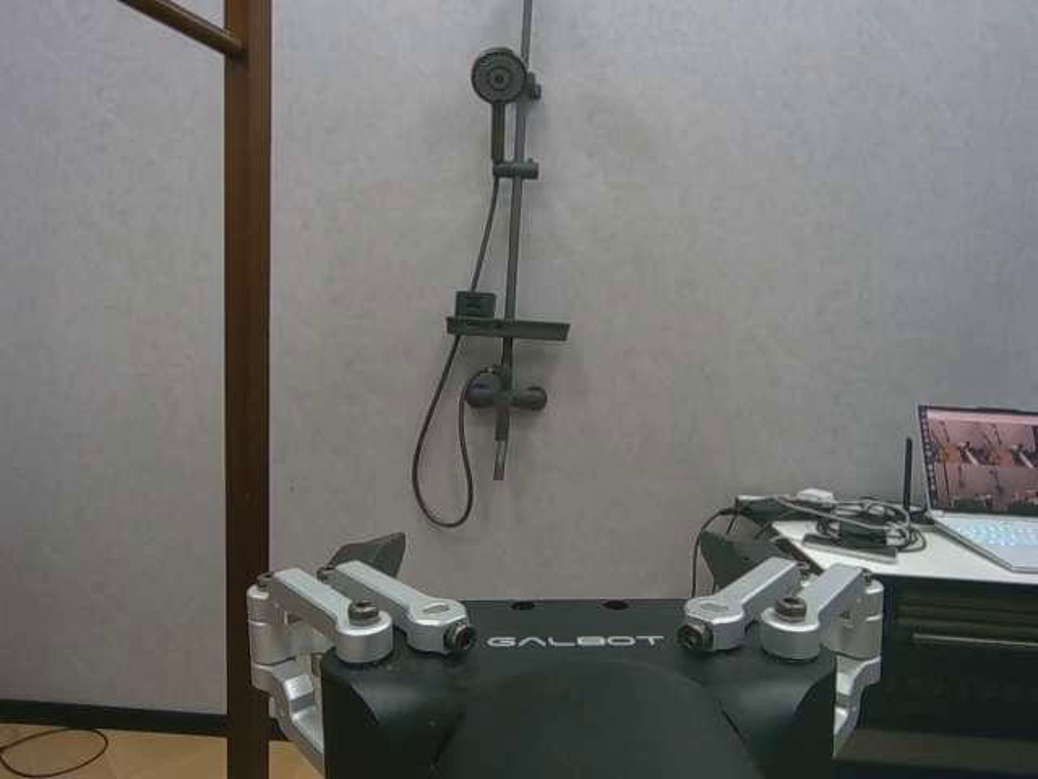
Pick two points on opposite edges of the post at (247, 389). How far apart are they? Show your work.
Physical size ≈ 4.8 cm
Opposite edges: (226, 389), (268, 389)
Size in pixels = 268 - 226 = 42 px
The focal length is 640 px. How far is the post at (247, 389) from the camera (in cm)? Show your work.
Distance = focal length × physical size / size in pixels = 640 × 4.8 / 42 = 73.1 cm
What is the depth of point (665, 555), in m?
1.605
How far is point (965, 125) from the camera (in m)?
1.486
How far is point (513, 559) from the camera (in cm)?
161.9
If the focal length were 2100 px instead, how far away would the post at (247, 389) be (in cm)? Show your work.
Distance = focal length × physical size / size in pixels = 2100 × 4.8 / 42 = 240.0 cm
